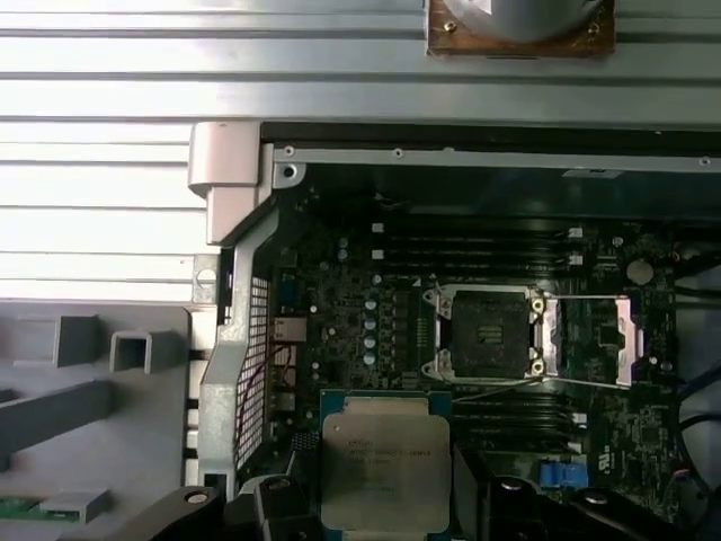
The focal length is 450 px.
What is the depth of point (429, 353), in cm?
34.2
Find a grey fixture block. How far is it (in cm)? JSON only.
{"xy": [151, 352], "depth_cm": 32.5}
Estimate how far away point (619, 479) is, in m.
0.331
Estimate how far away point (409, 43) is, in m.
0.385
